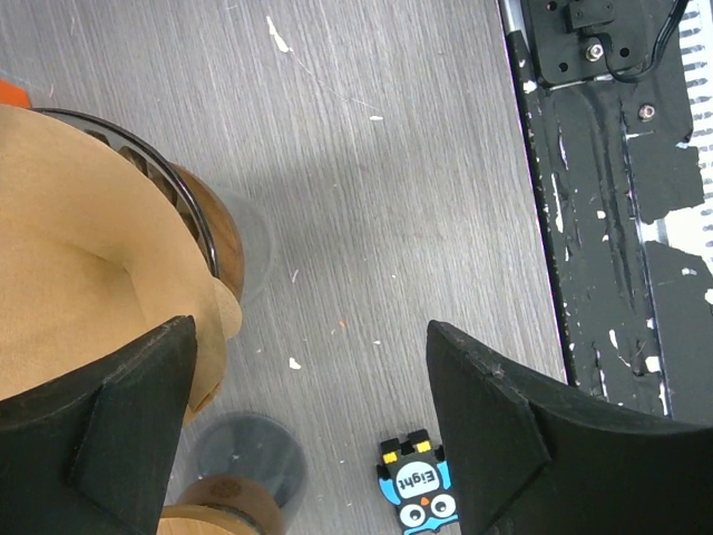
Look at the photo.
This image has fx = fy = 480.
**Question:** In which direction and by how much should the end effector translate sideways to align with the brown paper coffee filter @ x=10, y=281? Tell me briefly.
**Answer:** Roughly 9.1 cm to the left.

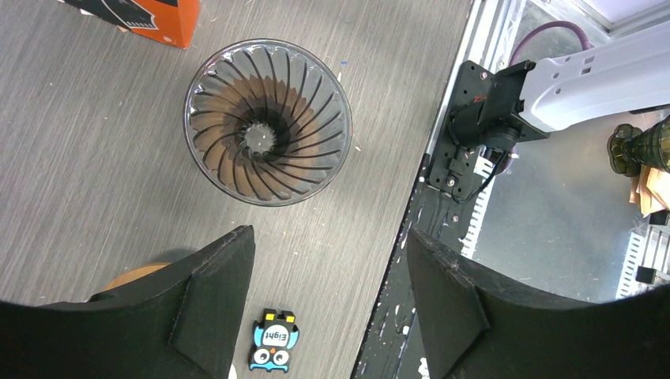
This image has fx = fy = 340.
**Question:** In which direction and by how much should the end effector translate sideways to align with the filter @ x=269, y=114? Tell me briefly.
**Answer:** Roughly 5.2 cm to the left.

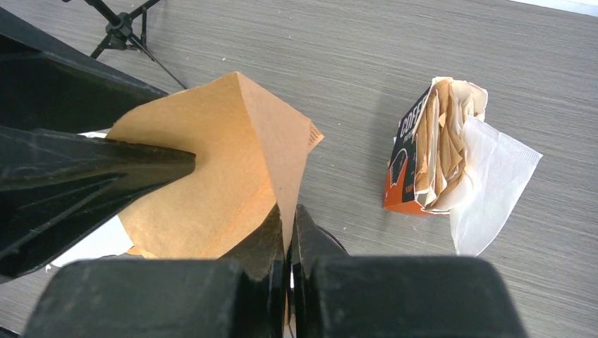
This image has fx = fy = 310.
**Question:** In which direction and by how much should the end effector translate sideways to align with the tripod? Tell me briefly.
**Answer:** Roughly 25.3 cm to the left.

